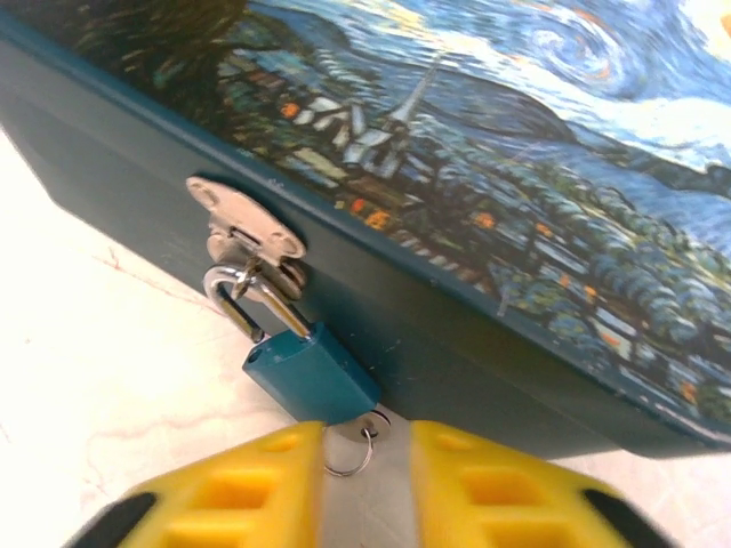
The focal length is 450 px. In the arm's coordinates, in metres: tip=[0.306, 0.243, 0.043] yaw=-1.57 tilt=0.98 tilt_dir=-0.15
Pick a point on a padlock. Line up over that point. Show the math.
Padlock: pixel (307, 370)
Where the gripper would land: (342, 462)
Gap right in the image ≈ -0.013 m
Gap up in the image ≈ 0.016 m
Image right, in the arm's axes = (cos(yaw), sin(yaw)) = (cos(-1.57), sin(-1.57)) = (0.001, -1.000)
Image up, in the arm's axes = (-sin(yaw), cos(yaw)) = (1.000, 0.001)
Move = gap right × image right + gap up × image up = -0.013 × (0.001, -1.000) + 0.016 × (1.000, 0.001) = (0.016, 0.013) m
New position = tip + move = (0.306, 0.243) + (0.016, 0.013) = (0.322, 0.256) m
Distance to move = √(0.016² + 0.013²) = 0.021 m
Already lined up (within 0.02 m)? 0.021 ≥ 0.02, so no
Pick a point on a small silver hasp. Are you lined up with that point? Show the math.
Small silver hasp: pixel (247, 217)
Where the gripper would land: (342, 462)
Gap right in the image ≈ -0.027 m
Gap up in the image ≈ 0.030 m
Image right, in the arm's axes = (cos(yaw), sin(yaw)) = (cos(-1.57), sin(-1.57)) = (0.001, -1.000)
Image up, in the arm's axes = (-sin(yaw), cos(yaw)) = (1.000, 0.001)
Move = gap right × image right + gap up × image up = -0.027 × (0.001, -1.000) + 0.030 × (1.000, 0.001) = (0.030, 0.027) m
New position = tip + move = (0.306, 0.243) + (0.030, 0.027) = (0.336, 0.270) m
Distance to move = √(0.030² + 0.027²) = 0.040 m
Lined up (within 0.02 m)? 0.040 ≥ 0.02, so no
